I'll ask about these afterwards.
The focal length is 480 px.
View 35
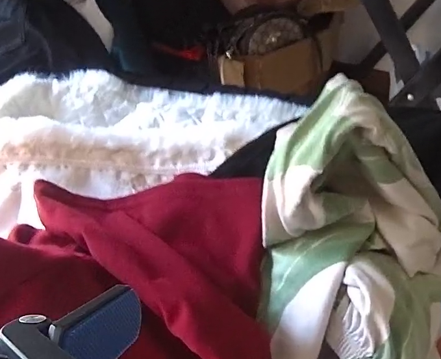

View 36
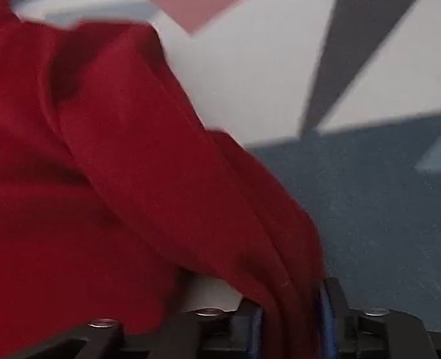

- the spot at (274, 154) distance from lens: 23 centimeters
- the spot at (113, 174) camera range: 16 centimeters
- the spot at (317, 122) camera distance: 23 centimeters
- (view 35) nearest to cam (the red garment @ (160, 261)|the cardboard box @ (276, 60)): The red garment
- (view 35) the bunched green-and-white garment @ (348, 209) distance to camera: 39 centimeters
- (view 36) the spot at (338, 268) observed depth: 19 centimeters
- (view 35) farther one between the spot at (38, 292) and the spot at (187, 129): The spot at (187, 129)
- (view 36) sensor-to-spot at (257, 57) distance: 27 centimeters
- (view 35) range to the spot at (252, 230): 44 centimeters
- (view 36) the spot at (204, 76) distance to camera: 27 centimeters
